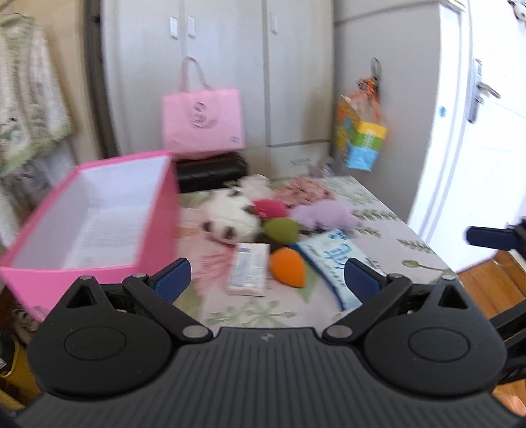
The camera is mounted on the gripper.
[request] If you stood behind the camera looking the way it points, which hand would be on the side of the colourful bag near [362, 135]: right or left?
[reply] Right.
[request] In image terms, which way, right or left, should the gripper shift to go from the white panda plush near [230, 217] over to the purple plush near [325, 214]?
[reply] Right.
